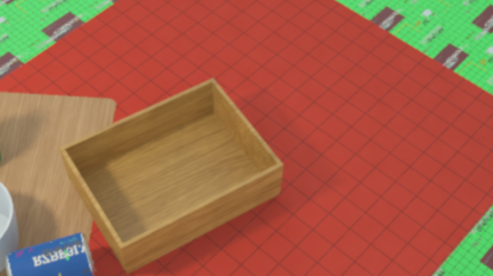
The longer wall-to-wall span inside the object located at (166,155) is 25 centimeters.
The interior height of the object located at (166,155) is 7 centimeters.
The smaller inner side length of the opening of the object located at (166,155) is 18 centimeters.
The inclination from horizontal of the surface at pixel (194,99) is 90°.
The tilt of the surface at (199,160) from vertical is 90°.
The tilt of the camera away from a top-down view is 38°.
